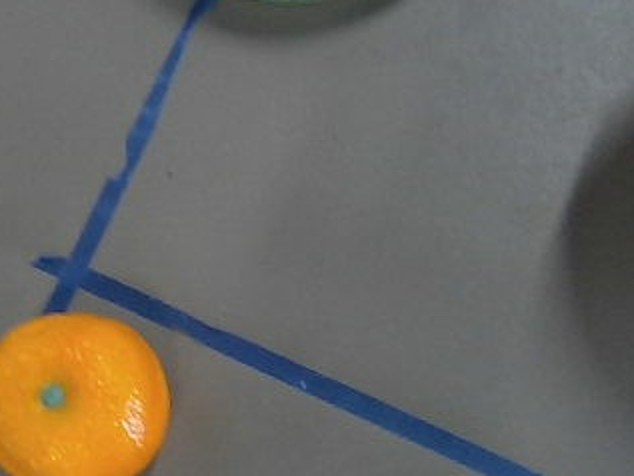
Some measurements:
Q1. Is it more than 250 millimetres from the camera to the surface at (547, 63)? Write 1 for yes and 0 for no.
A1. 1

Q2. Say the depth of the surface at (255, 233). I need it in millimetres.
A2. Roughly 404 millimetres

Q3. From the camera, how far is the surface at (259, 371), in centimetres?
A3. Roughly 38.9 centimetres

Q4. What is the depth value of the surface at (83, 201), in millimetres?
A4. Roughly 414 millimetres

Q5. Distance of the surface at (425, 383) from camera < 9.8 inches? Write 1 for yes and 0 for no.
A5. 0

